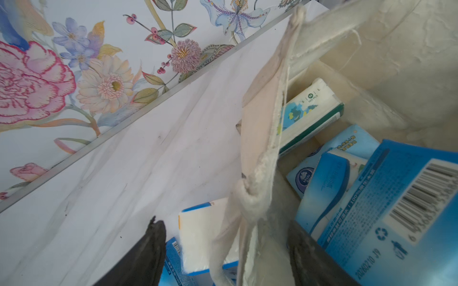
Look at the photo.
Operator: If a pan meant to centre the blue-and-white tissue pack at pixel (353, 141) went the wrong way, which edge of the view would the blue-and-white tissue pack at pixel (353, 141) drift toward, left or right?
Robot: Right.
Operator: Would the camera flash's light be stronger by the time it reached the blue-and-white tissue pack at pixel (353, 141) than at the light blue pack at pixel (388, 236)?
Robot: No.
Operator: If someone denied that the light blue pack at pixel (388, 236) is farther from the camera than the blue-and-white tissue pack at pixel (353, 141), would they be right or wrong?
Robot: Right.
